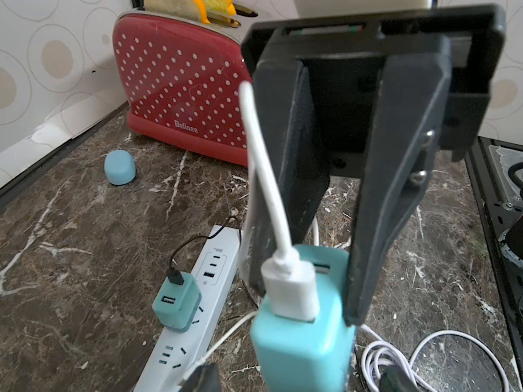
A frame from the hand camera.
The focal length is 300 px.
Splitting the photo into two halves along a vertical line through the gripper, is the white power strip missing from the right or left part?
Right.
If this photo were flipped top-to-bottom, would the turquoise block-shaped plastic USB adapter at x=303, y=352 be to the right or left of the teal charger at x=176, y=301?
Right.
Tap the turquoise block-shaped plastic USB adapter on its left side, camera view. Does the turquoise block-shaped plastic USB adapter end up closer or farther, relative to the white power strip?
Farther.
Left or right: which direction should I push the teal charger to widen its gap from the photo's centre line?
Left.
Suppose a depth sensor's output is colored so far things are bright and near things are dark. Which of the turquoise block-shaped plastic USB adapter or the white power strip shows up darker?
The turquoise block-shaped plastic USB adapter.
